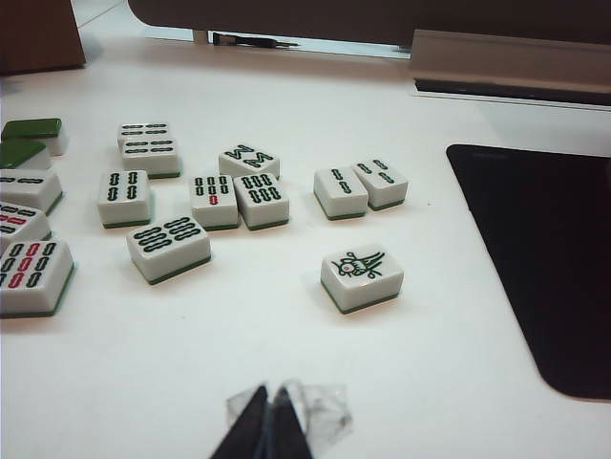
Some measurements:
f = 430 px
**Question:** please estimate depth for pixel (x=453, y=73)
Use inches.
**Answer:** 25.8

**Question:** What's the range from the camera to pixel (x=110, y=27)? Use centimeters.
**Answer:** 71.9

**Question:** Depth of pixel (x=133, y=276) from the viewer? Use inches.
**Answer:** 11.0

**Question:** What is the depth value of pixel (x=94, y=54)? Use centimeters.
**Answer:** 60.7

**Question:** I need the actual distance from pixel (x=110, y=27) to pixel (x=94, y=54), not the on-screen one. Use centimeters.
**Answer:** 14.7

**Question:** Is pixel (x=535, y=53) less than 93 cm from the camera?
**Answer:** yes

